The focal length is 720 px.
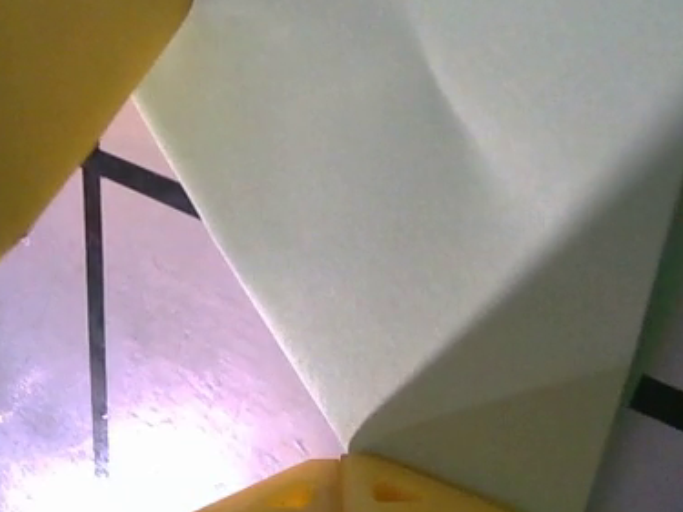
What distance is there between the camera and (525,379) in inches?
2.95

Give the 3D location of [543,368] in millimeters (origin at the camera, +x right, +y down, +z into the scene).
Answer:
(20, 11, 73)

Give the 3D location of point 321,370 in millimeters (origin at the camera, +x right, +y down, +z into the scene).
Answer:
(-3, 14, 91)

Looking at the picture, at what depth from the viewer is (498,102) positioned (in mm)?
66

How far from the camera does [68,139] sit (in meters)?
0.068

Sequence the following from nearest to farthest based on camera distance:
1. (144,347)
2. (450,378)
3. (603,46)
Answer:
(603,46), (450,378), (144,347)

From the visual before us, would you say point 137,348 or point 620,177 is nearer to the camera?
point 620,177

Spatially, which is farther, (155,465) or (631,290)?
(155,465)

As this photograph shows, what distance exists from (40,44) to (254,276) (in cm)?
3.9

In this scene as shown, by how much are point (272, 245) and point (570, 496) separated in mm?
44

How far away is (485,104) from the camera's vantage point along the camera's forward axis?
2.64 inches

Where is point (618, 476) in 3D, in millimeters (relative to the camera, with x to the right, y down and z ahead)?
(28, 22, 73)

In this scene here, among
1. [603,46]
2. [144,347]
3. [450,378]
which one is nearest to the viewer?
[603,46]

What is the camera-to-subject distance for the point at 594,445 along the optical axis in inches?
2.88

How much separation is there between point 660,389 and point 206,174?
56 millimetres

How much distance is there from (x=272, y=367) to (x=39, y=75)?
0.049 meters

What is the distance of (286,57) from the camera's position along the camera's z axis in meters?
0.077

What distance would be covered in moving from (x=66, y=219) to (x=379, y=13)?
0.213 ft

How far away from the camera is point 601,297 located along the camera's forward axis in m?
0.067

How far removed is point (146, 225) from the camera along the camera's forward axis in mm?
101

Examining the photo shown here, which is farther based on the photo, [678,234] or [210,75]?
[210,75]

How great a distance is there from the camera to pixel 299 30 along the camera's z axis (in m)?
0.075

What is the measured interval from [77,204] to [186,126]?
3.0 cm
